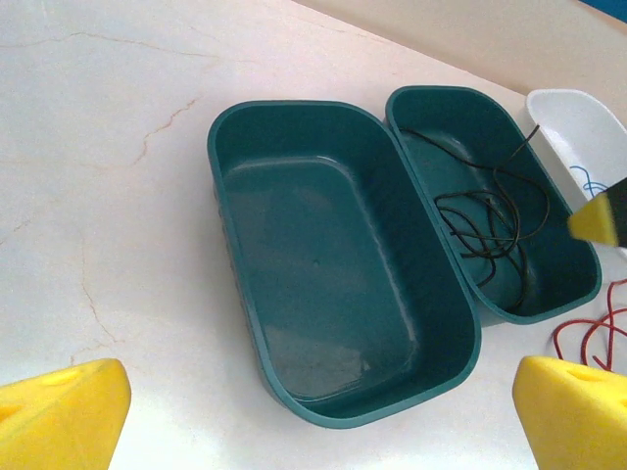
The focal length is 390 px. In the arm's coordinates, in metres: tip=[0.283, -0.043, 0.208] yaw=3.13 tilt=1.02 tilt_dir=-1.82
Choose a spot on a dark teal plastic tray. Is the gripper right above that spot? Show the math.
Dark teal plastic tray: pixel (360, 307)
Spot straight below the gripper: (219, 428)
Error right in the image ≈ 0.104 m
Error up in the image ≈ 0.091 m
Image right, in the arm's axes = (cos(yaw), sin(yaw)) = (cos(3.13), sin(3.13)) = (-1.000, 0.012)
Image up, in the arm's axes = (-sin(yaw), cos(yaw)) = (-0.012, -1.000)
Move = error right × image right + error up × image up = 0.104 × (-1.000, 0.012) + 0.091 × (-0.012, -1.000) = (-0.105, -0.090) m
New position = tip + move = (0.283, -0.043) + (-0.105, -0.090) = (0.178, -0.133) m
Distance to move = √((-0.105)² + (-0.090)²) = 0.138 m
Lined up (within 0.02 m)? 0.138 ≥ 0.02, so no
